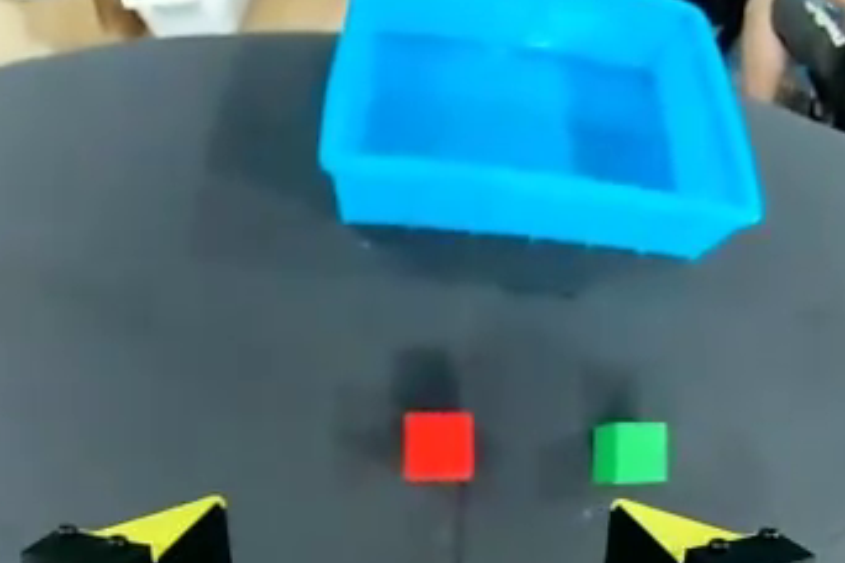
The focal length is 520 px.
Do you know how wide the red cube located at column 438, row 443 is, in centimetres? About 3.3 cm
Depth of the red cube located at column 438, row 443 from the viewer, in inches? About 9.1 in
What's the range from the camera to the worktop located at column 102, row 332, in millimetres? About 258 mm
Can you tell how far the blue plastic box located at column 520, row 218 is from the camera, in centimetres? About 26.7 cm
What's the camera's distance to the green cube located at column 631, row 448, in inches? About 9.3 in
